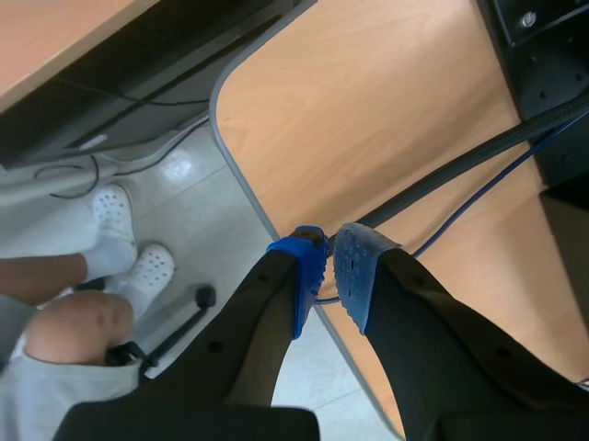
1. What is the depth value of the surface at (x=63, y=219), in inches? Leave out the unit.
45.8
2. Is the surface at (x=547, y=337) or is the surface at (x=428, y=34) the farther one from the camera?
surface at (x=547, y=337)
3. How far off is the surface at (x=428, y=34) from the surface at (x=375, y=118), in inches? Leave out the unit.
3.1
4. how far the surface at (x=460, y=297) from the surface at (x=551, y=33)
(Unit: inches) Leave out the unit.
9.6
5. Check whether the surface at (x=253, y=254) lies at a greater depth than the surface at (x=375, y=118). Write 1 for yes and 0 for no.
1
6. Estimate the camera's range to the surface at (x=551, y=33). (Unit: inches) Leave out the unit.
11.4
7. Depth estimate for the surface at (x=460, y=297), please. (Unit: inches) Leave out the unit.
14.5
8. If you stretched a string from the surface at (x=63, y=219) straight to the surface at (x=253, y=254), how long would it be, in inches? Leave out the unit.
24.6
